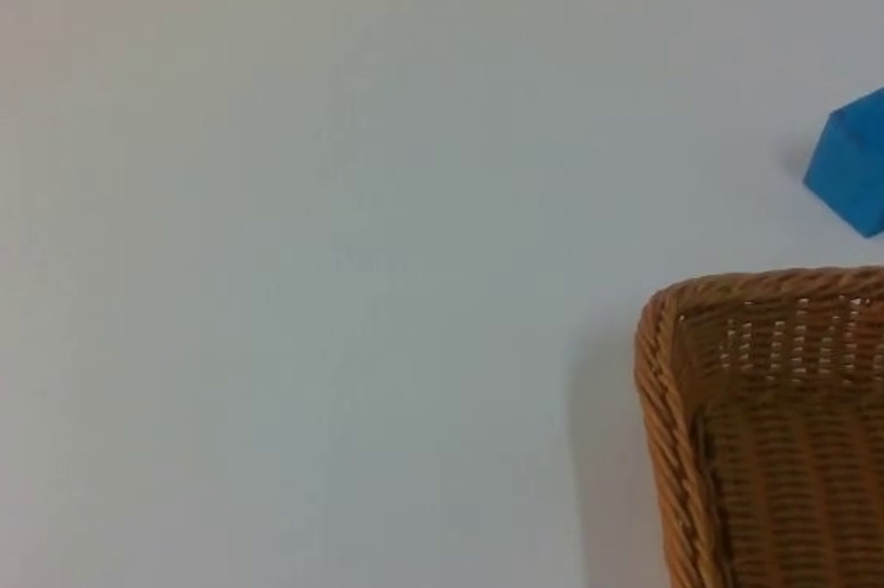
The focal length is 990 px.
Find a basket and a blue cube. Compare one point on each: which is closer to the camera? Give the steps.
Basket: at (768, 370), depth ≈ 44.4 cm
Blue cube: at (855, 165), depth ≈ 49.9 cm
Depths: 44.4 < 49.9
Closer to the camera: basket
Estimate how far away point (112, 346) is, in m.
0.50
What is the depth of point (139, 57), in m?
0.63
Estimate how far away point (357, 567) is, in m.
0.42
